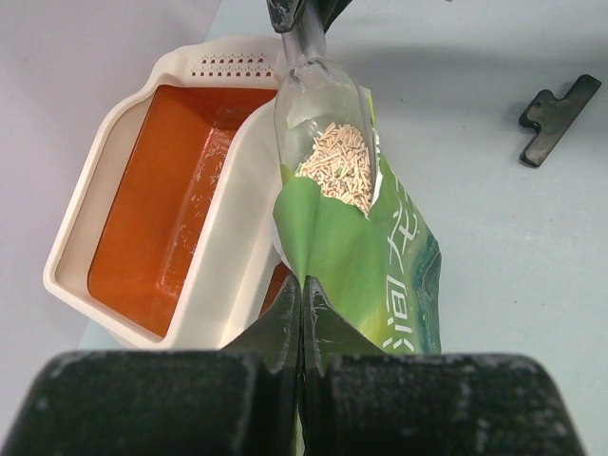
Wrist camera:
the spot at pixel (135, 338) distance from viewpoint (cm): 35.1
measured depth of the spot at pixel (232, 279) (cm): 36.8
nearer of the spot at pixel (122, 59) and the spot at pixel (558, 253): spot at pixel (558, 253)
camera-to-spot at pixel (215, 45) distance (cm): 48.2
spatial distance the spot at pixel (122, 59) to the spot at pixel (232, 279) (cm): 42.7
the spot at pixel (427, 348) depth value (cm): 25.1
dist the spot at pixel (427, 348) to the spot at pixel (135, 338) (cm): 26.6
camera range to the spot at pixel (83, 187) (cm): 44.5
